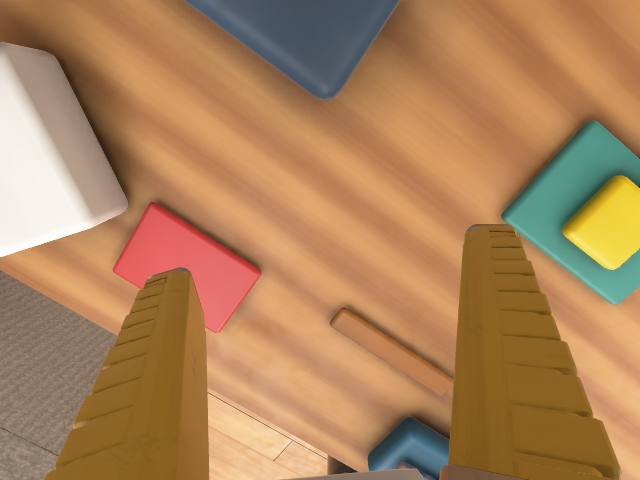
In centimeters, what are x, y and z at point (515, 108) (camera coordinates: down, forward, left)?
(-9.4, 25.8, -13.9)

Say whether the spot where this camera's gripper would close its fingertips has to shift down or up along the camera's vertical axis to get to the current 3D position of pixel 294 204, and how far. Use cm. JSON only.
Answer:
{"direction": "up", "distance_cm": 4.4}

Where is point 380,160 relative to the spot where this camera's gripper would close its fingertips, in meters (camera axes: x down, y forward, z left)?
(-0.076, 0.106, -0.042)

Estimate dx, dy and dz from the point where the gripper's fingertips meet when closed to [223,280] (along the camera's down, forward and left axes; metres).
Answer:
(0.018, 0.135, 0.084)

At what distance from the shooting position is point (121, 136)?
0.27 metres

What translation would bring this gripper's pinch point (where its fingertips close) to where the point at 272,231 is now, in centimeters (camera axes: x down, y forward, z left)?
(-2.3, 12.7, 4.2)

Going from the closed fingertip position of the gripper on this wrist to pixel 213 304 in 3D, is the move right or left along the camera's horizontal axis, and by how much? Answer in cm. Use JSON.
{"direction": "left", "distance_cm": 9.5}

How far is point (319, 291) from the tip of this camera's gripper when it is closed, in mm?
147

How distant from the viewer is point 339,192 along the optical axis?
0.28m

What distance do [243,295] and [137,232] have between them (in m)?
0.10

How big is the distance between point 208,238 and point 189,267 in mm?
30

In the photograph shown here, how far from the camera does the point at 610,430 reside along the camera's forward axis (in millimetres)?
351

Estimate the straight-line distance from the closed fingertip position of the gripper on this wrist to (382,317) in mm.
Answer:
167

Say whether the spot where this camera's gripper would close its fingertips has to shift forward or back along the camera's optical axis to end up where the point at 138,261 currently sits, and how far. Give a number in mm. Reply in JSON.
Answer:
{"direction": "forward", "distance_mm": 131}

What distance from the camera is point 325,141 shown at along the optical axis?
0.886 feet

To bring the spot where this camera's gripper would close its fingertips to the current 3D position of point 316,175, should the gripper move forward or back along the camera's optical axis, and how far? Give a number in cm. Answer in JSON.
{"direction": "forward", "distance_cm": 11.1}

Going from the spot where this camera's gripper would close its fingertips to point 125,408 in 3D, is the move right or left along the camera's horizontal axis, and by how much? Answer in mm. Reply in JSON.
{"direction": "left", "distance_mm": 47}

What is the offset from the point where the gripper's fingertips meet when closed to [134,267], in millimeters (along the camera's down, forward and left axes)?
(7, 133, 157)

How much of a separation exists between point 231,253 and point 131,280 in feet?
0.29

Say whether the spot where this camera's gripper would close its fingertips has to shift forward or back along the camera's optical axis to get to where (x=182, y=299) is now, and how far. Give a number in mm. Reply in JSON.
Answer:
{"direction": "back", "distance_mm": 31}
